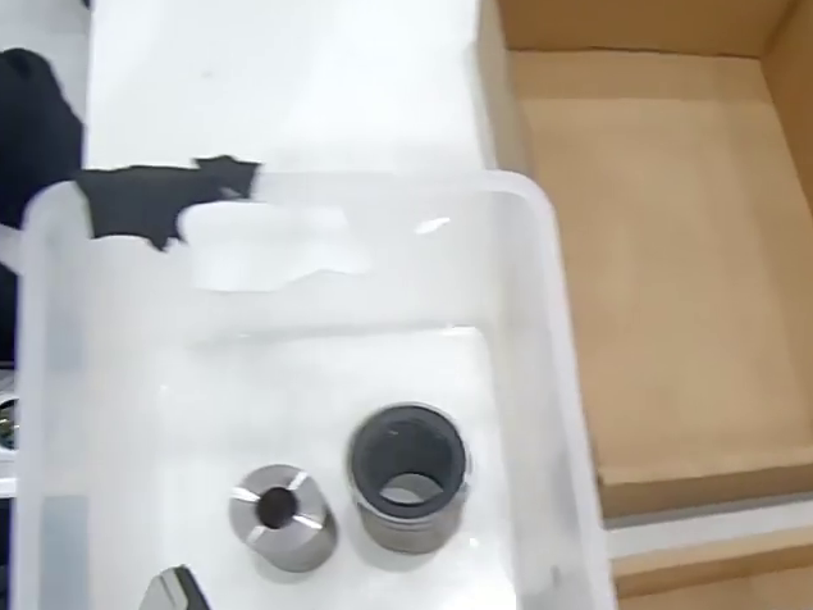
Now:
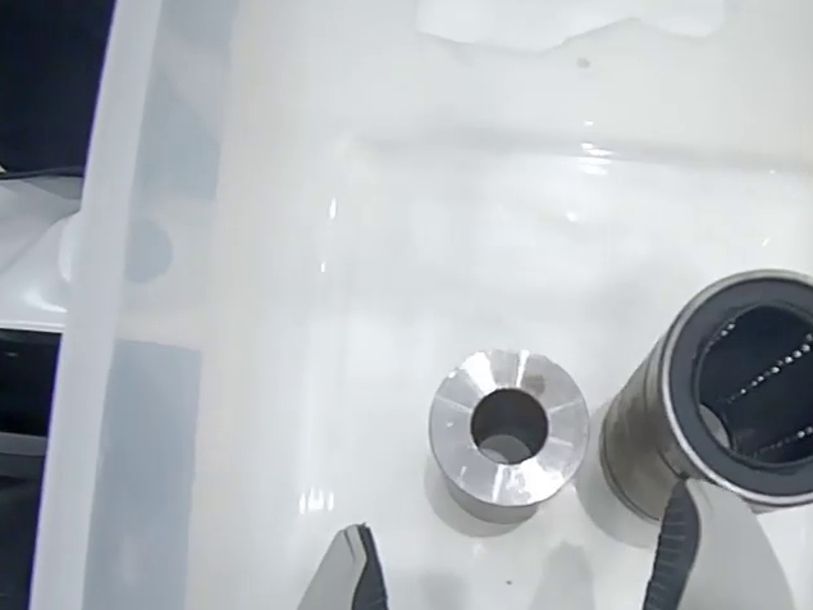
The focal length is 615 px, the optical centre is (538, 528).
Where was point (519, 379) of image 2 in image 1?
[280, 481]
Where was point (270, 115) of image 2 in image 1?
[116, 346]
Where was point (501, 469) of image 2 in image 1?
[274, 531]
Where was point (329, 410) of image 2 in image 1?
[178, 519]
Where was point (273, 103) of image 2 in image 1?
[116, 339]
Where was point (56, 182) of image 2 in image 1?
out of view
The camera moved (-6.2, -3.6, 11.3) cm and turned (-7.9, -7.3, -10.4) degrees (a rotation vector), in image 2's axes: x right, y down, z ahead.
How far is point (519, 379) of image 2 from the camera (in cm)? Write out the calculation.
In image 1: (280, 481)
Lens distortion: small
With the camera's turn undone = (280, 481) rotated by (7.9, 7.3, 10.4) degrees = (382, 360)
Disparity in x = 382 - 519 = -137 px
Pixels from centre = 382 - 538 = -156 px
Depth = (focal length * move right - pixels from centre * move ahead) / disparity = (615 * (-6.2) - (-156) * 11.3) / (-137) = (-3813 - (-1762.8)) / (-137) = -2050.2 / (-137) = 15.0 cm
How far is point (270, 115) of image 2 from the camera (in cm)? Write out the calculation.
In image 1: (116, 346)
Lens distortion: too large to triangulate
Depth ≈ 16.8 cm
